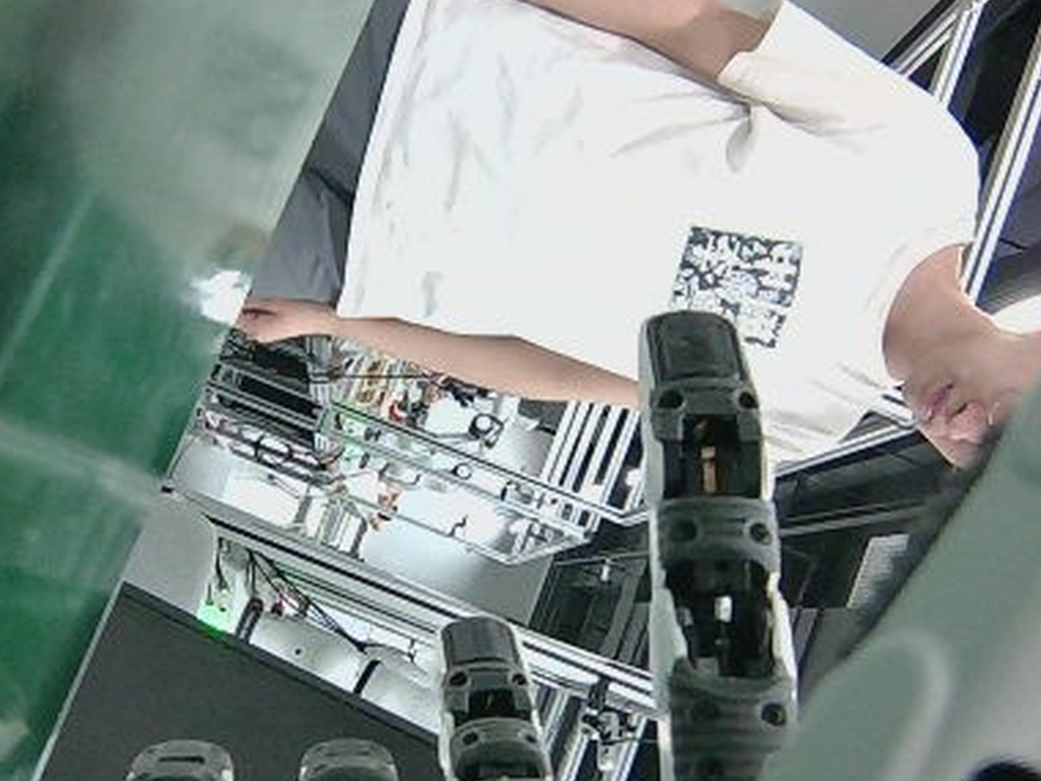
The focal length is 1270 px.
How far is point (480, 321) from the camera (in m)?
1.397
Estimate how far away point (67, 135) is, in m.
0.118
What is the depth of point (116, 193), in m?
0.138
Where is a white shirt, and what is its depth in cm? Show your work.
Pixel: (562, 187)
Opposite edges: (382, 95), (905, 274)
Apparent size = √((905 - 382)² + (274 - 95)²) = 553 px
Real size ≈ 58.5 cm
Depth = focal length × real size / apparent size = 1270 × 58.5 / 553 = 134.3 cm
